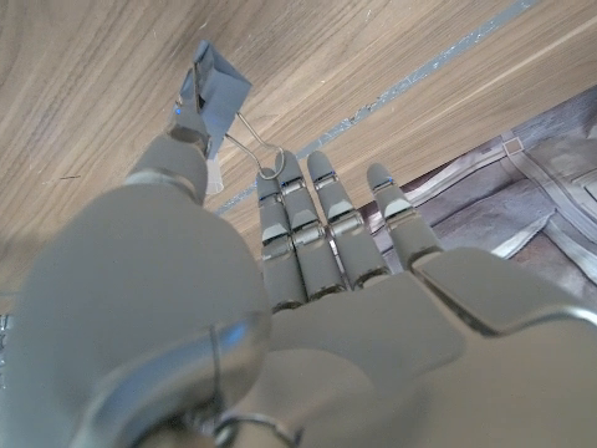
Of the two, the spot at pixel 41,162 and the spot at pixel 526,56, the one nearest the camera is the spot at pixel 41,162.
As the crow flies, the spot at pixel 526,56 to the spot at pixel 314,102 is 26.6cm.
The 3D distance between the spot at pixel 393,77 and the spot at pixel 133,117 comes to 26.6cm.
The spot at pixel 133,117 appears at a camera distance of 26.3cm.
